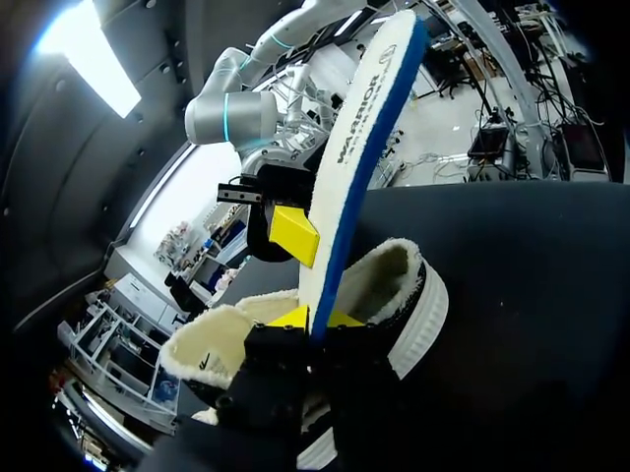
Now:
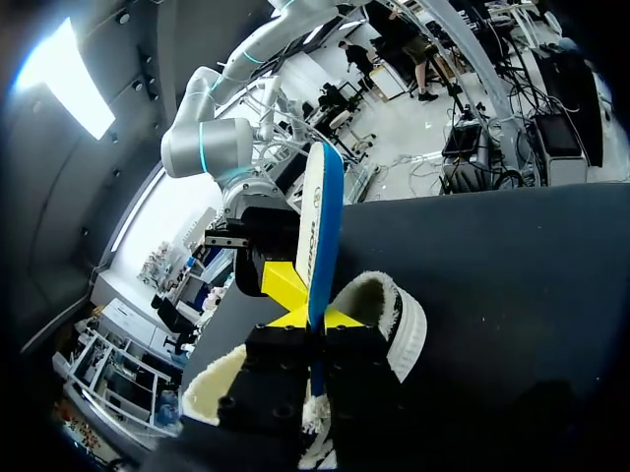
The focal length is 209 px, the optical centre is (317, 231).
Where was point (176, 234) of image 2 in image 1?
[196, 215]
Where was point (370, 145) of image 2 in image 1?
[397, 141]
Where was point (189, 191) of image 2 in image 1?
[213, 173]
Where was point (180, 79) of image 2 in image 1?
[208, 64]
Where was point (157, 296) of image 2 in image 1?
[171, 274]
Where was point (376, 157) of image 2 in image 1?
[402, 154]
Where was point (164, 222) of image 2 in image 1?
[186, 203]
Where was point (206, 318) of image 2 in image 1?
[217, 297]
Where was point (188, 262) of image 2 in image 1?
[206, 243]
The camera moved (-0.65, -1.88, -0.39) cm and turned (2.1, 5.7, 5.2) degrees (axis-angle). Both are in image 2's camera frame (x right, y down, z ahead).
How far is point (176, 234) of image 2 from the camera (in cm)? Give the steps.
In image 1: (196, 215)
Lens distortion: too large to triangulate
Estimated depth ≈ 373.3 cm
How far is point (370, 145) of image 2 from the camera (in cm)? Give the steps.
In image 1: (397, 141)
Lens distortion: too large to triangulate
Estimated depth ≈ 256.5 cm
